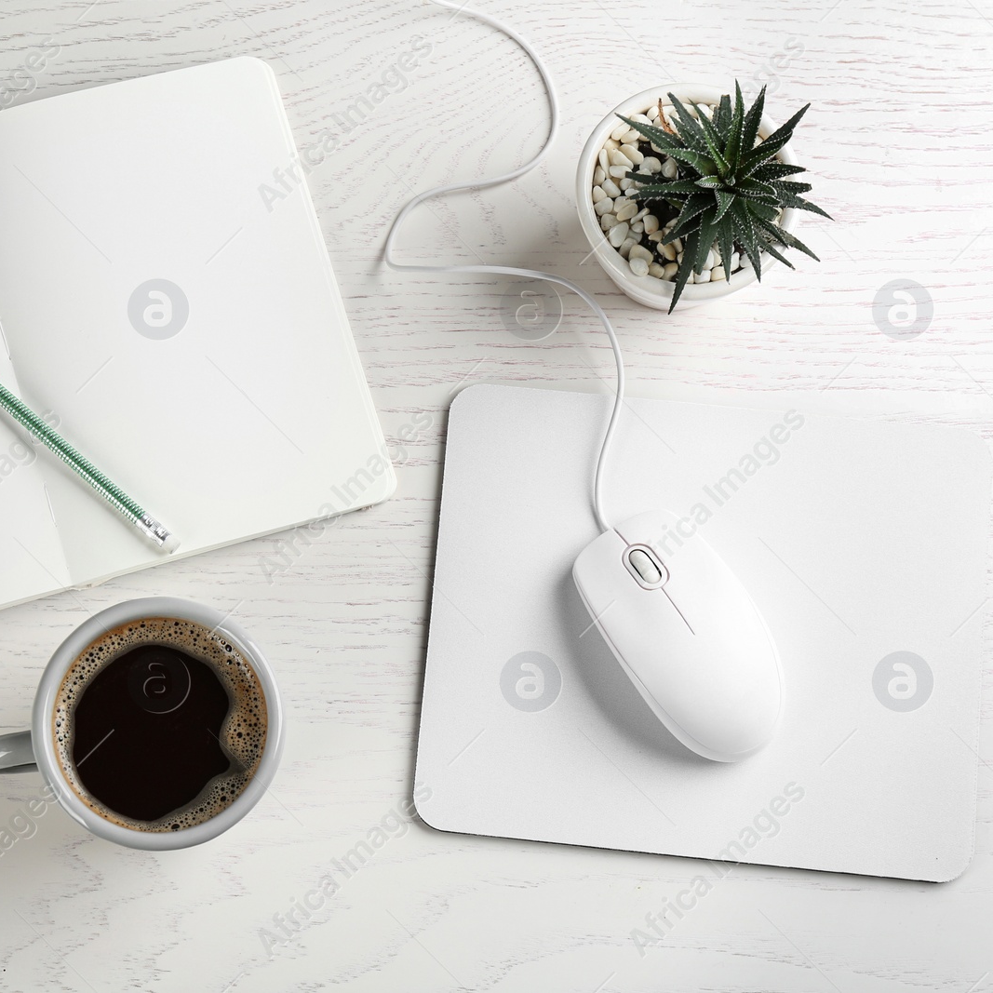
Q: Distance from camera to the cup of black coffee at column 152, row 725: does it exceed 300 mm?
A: Yes.
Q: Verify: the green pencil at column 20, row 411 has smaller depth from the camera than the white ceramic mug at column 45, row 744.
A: No.
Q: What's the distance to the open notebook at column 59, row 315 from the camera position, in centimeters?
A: 51 cm, roughly.
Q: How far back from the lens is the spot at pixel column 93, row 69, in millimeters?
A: I'd estimate 540 mm.
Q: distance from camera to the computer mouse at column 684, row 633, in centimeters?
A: The depth is 47 cm.
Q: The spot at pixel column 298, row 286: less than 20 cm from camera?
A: No.
